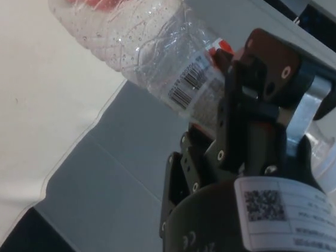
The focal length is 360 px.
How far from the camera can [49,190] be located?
1546 mm

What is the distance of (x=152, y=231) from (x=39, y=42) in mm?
1061

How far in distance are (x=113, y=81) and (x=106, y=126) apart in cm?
73.8

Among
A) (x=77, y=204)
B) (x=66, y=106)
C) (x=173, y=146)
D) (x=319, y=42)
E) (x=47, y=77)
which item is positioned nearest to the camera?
(x=47, y=77)

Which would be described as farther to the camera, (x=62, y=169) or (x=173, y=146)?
(x=62, y=169)

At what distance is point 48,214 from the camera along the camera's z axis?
155.4 centimetres

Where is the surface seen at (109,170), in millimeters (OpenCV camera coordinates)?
(-235, 178, 1461)

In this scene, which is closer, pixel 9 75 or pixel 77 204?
pixel 9 75

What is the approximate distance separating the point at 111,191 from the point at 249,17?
83.6 centimetres

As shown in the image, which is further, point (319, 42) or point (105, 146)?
point (105, 146)

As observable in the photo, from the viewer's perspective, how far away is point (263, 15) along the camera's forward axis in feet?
4.113

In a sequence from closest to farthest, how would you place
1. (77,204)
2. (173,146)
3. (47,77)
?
(47,77), (173,146), (77,204)

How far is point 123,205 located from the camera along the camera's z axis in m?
1.446

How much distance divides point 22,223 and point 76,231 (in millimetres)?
212

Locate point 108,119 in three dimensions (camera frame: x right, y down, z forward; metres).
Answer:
(-0.239, -0.026, 1.456)

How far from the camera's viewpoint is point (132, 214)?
4.703 ft

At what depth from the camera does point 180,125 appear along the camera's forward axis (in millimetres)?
1371

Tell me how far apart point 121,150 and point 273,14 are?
746mm

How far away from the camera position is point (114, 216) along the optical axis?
145.7 cm

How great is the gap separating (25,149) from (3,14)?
12.04 inches

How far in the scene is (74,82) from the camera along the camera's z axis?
0.630 metres

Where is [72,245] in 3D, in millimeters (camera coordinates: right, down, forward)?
(-392, 489, 1515)

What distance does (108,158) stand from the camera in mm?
1461
